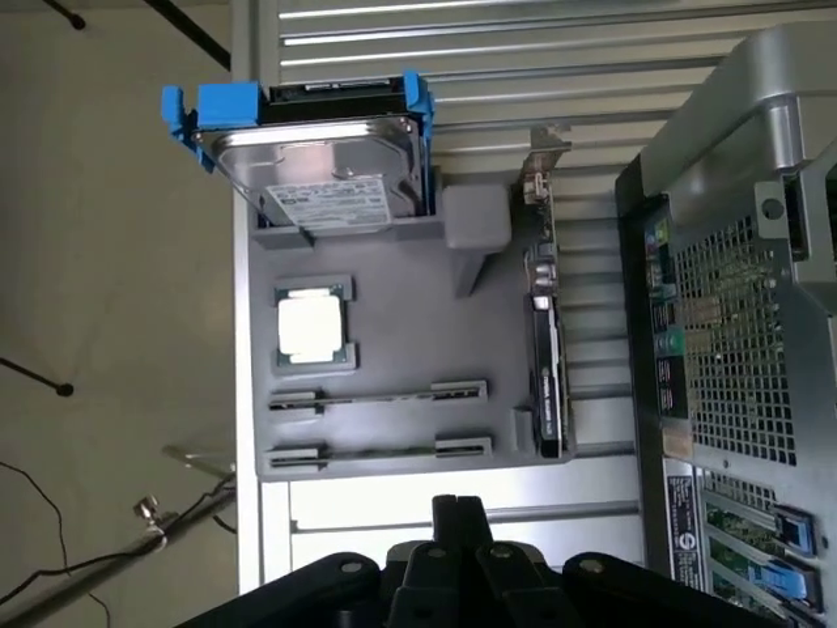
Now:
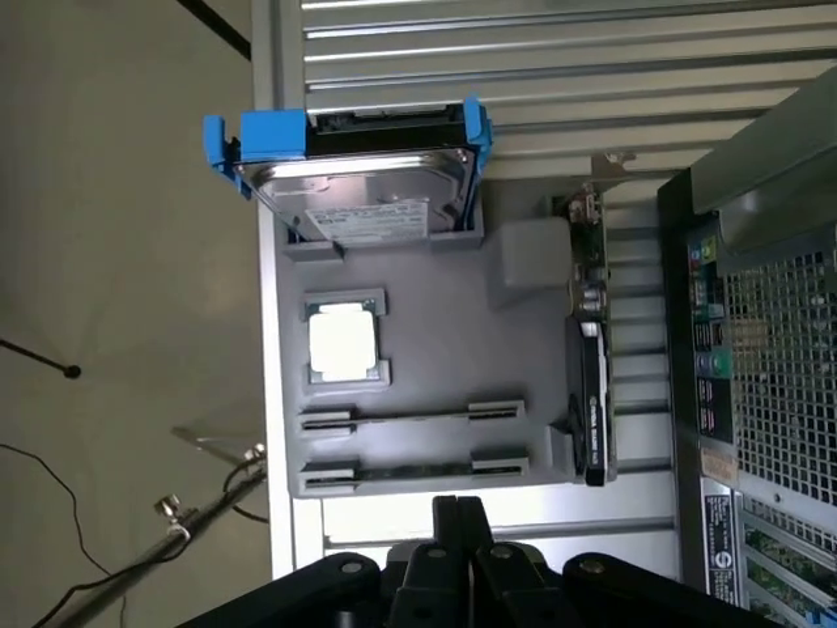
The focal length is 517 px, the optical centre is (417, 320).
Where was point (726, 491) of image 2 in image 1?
[688, 471]
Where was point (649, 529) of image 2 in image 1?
[614, 513]
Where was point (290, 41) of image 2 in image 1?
[268, 49]
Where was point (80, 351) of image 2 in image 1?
[73, 369]
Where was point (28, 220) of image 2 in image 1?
[28, 241]
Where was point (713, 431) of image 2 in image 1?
[671, 410]
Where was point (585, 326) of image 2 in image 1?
[537, 300]
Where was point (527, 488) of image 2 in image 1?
[493, 471]
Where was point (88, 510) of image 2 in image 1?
[74, 531]
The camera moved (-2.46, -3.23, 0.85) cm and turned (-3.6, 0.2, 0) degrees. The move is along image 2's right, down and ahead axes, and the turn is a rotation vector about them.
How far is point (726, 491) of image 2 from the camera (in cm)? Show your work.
In image 1: (688, 471)
Lens distortion: small
Without the rotation = (688, 471) rotated by (3.6, -0.2, 0) degrees = (681, 436)
Parallax in y = 436 - 491 = -55 px
Pixels from centre = 436 - 320 = 116 px
Depth = (focal length * move down - pixels from centre * move ahead) / parallax = (517 * (-3.23) - 116 * 0.85) / (-55) = (-1669.91 - 98.6) / (-55) = -1768.51 / (-55) = 32.2 cm
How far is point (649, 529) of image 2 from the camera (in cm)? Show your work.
In image 1: (614, 513)
Lens distortion: small
Without the rotation = (614, 513) rotated by (3.6, -0.2, 0) degrees = (608, 477)
Parallax in y = 477 - 529 = -52 px
Pixels from centre = 477 - 320 = 157 px
Depth = (focal length * move down - pixels from centre * move ahead) / parallax = (517 * (-3.23) - 157 * 0.85) / (-52) = (-1669.91 - 133.45) / (-52) = -1803.36 / (-52) = 34.7 cm
